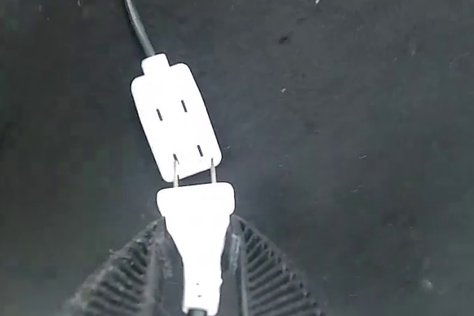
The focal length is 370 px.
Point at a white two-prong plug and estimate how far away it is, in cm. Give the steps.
Pixel: (197, 237)
Edge pixels: (195, 184), (195, 309)
Apparent span = 309 - 184 = 125 px
Real span: about 4.1 cm
Distance = focal length * real span / apparent span = 370 * 4.1 / 125 = 12.1 cm
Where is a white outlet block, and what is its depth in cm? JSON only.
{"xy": [174, 118], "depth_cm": 16.9}
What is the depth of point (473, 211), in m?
0.23
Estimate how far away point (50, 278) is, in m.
0.20
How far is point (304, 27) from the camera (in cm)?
18.6
